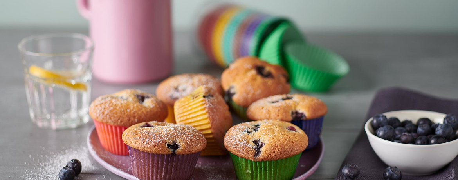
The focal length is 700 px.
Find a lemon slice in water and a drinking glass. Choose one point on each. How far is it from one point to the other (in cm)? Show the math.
Lemon slice in water: at (56, 78), depth ≈ 67.6 cm
Drinking glass: at (57, 78), depth ≈ 67.7 cm
Difference in the image plane ≈ 0.1 cm
Depth difference = 67.7 − 67.6 = 0.1 cm
Total distance = √(difference in the image plane² + depth difference²) = √(0.1² + 0.1²) = 0.1 cm
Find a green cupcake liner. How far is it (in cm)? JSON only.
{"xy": [313, 66], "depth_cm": 81.5}
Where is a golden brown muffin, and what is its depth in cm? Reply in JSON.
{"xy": [164, 137], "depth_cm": 55.3}
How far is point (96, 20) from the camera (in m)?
0.777
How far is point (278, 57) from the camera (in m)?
0.783
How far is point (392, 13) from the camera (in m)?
1.059
